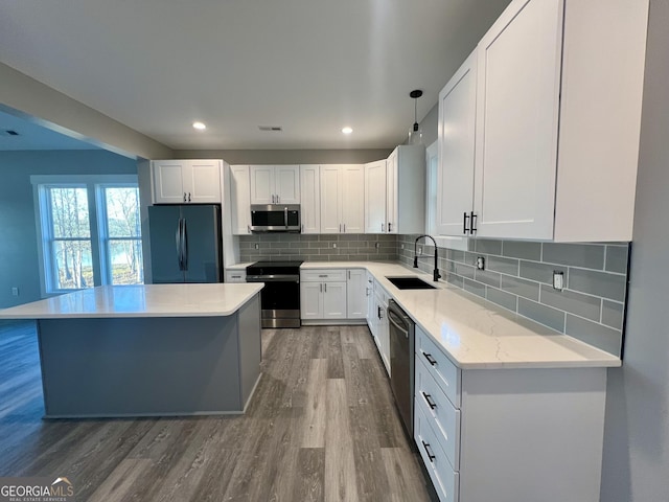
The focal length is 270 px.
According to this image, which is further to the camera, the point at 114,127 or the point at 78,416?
the point at 114,127

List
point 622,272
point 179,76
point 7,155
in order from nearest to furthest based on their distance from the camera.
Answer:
point 622,272, point 179,76, point 7,155

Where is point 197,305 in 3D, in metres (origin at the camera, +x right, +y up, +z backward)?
(-0.96, -0.38, -1.91)

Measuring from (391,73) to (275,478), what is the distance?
2941 millimetres

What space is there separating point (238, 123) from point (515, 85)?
3.00m

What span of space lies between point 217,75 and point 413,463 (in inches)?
124

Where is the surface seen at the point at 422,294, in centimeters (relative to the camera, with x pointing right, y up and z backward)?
(68, -33, -210)

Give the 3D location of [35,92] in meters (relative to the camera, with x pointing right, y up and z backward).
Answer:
(-2.51, 1.33, -2.29)

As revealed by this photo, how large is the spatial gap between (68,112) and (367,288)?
364cm

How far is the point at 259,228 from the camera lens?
4.06 metres

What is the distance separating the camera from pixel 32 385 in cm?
250

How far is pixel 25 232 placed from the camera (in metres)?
4.55

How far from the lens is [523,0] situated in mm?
1035

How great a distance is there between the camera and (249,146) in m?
4.22

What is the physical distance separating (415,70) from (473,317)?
6.41ft

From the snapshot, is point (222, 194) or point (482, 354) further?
point (222, 194)

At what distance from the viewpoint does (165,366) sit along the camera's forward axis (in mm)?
2012

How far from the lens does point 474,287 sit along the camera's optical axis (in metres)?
2.07

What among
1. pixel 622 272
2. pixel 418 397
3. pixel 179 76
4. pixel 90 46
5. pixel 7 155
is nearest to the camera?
pixel 622 272

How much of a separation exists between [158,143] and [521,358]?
486 centimetres

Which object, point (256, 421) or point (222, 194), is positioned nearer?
point (256, 421)

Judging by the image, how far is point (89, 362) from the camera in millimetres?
2002

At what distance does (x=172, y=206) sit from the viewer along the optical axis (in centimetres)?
367
